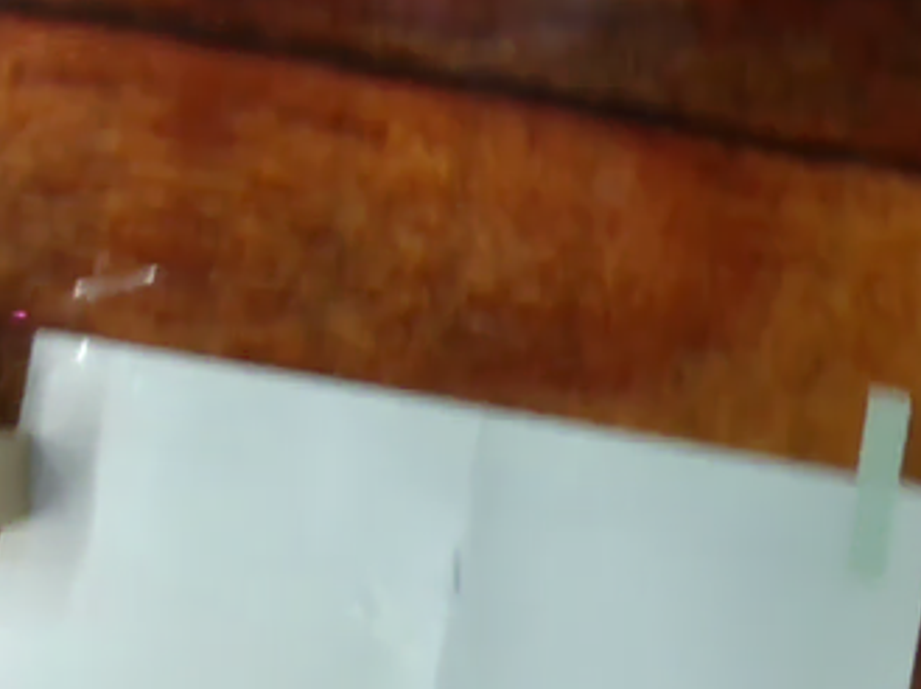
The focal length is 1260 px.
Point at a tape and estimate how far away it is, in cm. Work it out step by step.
Location: (888, 404)
Edges: (863, 575), (891, 389)
Apparent span = sqrt((891 - 863)^2 + (575 - 389)^2) = 188 px
True span: about 6.0 cm
Depth = focal length * true span / apparent span = 1260 * 6.0 / 188 = 40.2 cm
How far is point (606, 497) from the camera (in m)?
0.41
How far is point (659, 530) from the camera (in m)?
0.41
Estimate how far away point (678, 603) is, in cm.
40.8
